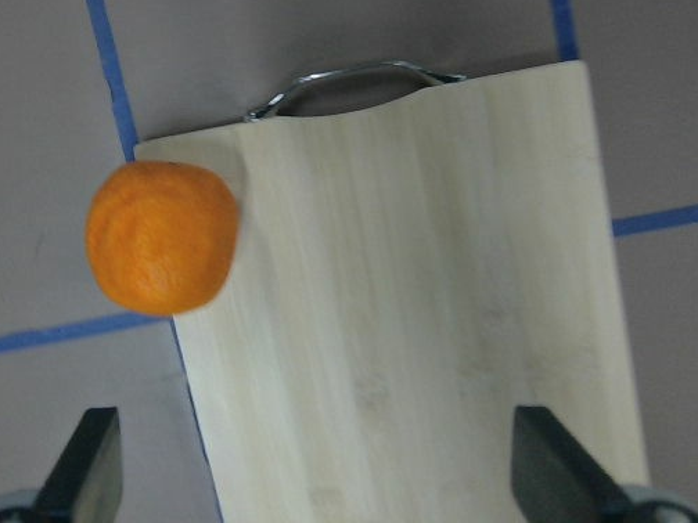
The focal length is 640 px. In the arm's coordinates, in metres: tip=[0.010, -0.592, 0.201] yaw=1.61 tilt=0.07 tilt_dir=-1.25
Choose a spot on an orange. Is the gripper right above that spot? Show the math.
Orange: pixel (164, 219)
Going straight down, the gripper lands at: (312, 251)
Offset right in the picture ≈ -0.064 m
Offset up in the picture ≈ 0.031 m
Picture right, in the arm's axes = (cos(yaw), sin(yaw)) = (cos(1.61), sin(1.61)) = (-0.039, 0.999)
Picture up, in the arm's axes = (-sin(yaw), cos(yaw)) = (-0.999, -0.039)
Move = offset right × picture right + offset up × picture up = -0.064 × (-0.039, 0.999) + 0.031 × (-0.999, -0.039) = (-0.028, -0.065) m
Target = tip + move = (0.010, -0.592) + (-0.028, -0.065) = (-0.018, -0.657) m
Length of the move = √((-0.028)² + (-0.065)²) = 0.071 m
Lined up (within 0.02 m)? 0.071 ≥ 0.02, so no
